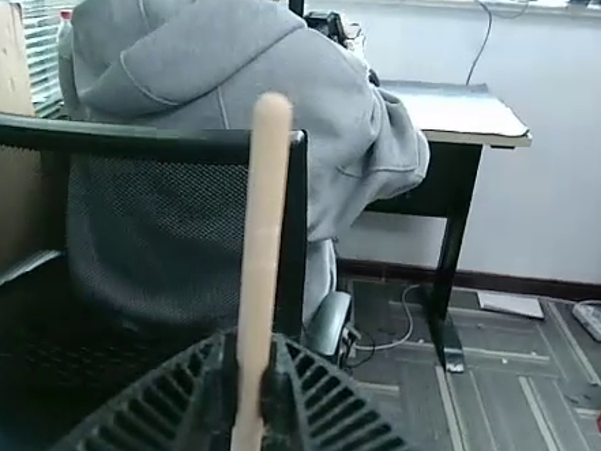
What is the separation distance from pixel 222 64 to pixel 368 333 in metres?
1.372

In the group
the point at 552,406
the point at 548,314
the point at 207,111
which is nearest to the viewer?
the point at 207,111

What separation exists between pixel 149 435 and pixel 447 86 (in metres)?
1.898

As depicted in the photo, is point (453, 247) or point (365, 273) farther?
point (365, 273)

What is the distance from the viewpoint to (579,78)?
1.904 metres

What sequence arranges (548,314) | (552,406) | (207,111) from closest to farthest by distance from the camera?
(207,111) → (552,406) → (548,314)

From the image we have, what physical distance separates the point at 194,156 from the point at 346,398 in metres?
0.467

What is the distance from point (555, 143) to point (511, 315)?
571mm

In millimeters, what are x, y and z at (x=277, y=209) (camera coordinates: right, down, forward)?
(-5, -3, 121)

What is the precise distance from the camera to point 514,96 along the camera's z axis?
1.947 meters

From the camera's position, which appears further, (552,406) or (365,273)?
(365,273)

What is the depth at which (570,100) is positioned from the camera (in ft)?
6.344

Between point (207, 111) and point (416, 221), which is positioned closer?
point (207, 111)

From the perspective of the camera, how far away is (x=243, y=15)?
0.713 metres

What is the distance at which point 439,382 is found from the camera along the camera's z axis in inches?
69.24

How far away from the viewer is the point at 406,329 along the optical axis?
1982 millimetres

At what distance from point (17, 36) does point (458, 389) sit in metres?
1.404

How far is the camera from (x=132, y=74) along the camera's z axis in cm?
70.7

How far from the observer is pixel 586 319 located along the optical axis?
2.072 m

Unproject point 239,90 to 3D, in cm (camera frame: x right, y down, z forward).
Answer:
(-7.2, -15.7, 72.3)

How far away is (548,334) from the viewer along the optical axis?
2.013 meters

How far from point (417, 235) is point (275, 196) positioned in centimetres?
209.8

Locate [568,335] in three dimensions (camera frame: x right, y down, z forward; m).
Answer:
(0.845, 0.350, 2.012)
